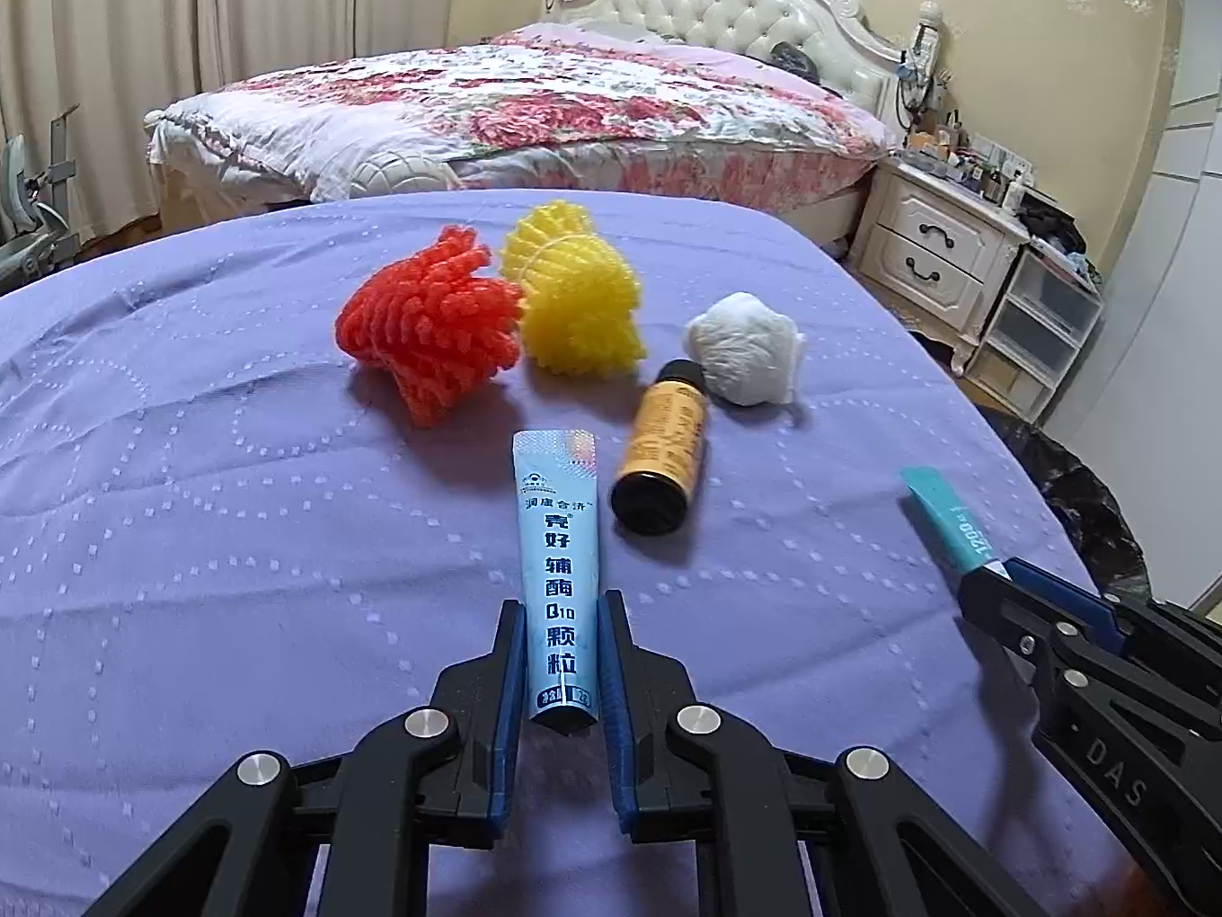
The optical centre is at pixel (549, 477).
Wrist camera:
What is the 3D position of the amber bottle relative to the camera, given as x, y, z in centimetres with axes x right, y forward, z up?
(2.8, 15.6, 0.8)
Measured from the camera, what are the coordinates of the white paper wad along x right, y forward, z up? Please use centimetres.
(6.9, 19.5, 4.9)
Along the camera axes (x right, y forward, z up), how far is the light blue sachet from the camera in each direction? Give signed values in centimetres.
(0.0, 12.6, -1.8)
